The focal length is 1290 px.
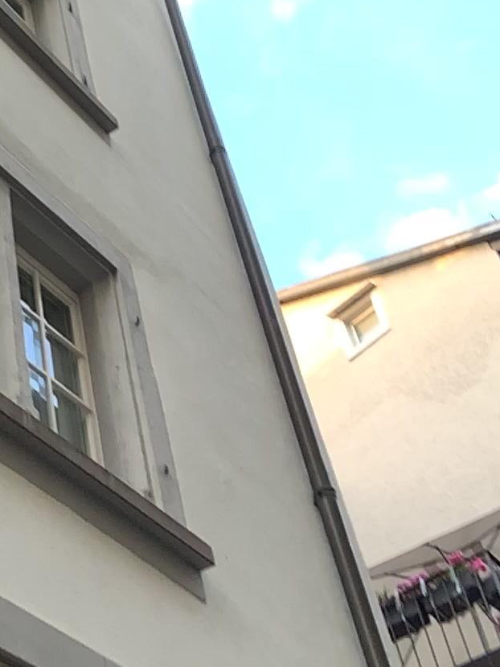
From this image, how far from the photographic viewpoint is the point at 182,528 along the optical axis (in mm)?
4778

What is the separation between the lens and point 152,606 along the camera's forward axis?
4.34 meters

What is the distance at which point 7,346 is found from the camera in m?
4.83

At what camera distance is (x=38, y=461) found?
4138 millimetres
